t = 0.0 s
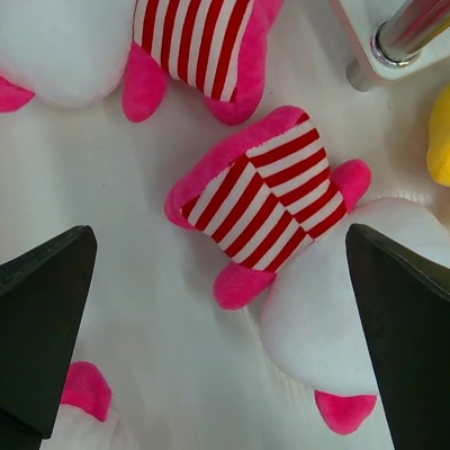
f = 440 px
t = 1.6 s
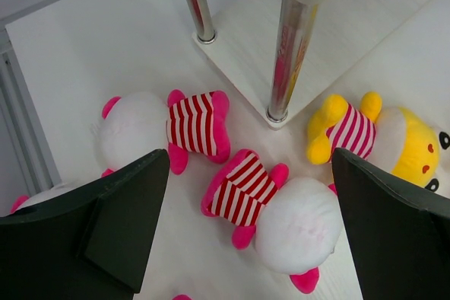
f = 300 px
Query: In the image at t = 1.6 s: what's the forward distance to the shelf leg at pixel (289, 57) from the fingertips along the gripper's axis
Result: 10.6 cm.
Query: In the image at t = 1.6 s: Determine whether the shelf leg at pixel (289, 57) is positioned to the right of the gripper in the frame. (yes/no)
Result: Yes.
